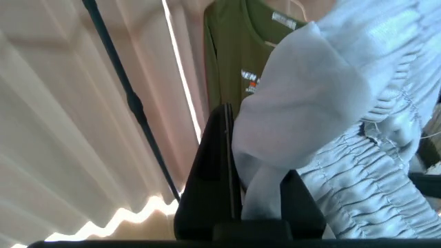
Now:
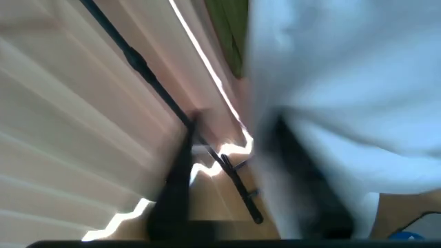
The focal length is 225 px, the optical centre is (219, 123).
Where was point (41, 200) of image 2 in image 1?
out of view
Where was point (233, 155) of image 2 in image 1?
hidden
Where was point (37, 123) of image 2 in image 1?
[16, 129]
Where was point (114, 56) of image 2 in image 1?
[115, 90]
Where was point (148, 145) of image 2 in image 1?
[115, 172]
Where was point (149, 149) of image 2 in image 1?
[115, 175]
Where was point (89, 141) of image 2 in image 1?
[60, 156]
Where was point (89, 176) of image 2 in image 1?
[44, 188]
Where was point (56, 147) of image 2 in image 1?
[24, 155]
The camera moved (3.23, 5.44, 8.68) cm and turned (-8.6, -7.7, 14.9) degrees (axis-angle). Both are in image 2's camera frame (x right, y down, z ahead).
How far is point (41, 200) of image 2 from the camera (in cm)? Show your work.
In image 1: out of view, so can't triangulate
Estimated depth ~ 83.5 cm
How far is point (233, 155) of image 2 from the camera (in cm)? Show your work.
In image 1: hidden, so can't triangulate
Estimated depth ~ 114.4 cm
